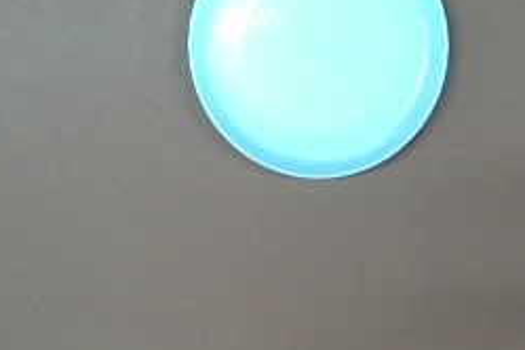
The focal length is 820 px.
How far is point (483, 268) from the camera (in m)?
0.63
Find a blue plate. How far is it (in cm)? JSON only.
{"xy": [317, 28], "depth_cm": 58.6}
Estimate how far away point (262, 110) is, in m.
0.60
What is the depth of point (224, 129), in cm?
59.7
